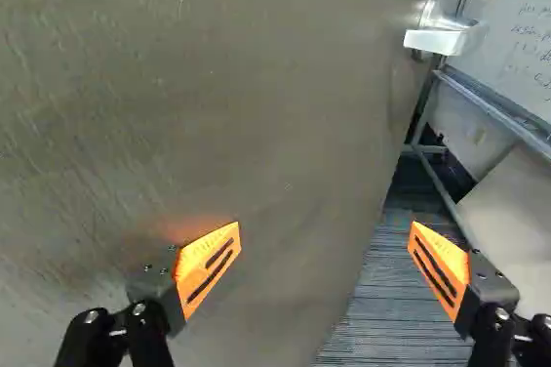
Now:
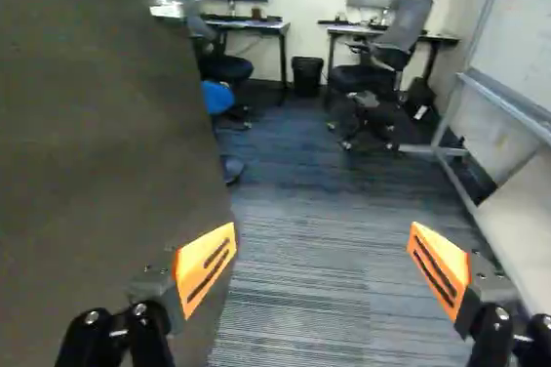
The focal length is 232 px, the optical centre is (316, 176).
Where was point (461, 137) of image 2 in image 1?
[440, 134]
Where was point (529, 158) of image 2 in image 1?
[505, 155]
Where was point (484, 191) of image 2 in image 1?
[462, 188]
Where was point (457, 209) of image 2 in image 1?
[437, 206]
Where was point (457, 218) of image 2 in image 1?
[437, 215]
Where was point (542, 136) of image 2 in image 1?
[518, 132]
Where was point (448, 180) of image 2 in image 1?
[428, 178]
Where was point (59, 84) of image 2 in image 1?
out of view
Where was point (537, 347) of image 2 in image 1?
on the gripper
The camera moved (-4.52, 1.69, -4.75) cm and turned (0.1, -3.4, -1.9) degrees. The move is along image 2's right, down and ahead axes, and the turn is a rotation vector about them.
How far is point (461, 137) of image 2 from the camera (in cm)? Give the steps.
In image 1: (440, 134)
Lens distortion: small
Corrected for the turn = (440, 134) rotated by (-0.1, 3.4, 1.9) degrees = (460, 137)
Disparity in x = 460 - 461 = -1 px, too small to triangulate
Depth ~ 198.6 cm
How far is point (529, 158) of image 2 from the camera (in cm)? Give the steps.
In image 1: (505, 155)
Lens distortion: small
Corrected for the turn = (505, 155) rotated by (-0.1, 3.4, 1.9) degrees = (530, 161)
Disparity in y = 161 - 158 = 3 px, too small to triangulate
Depth ~ 127.4 cm
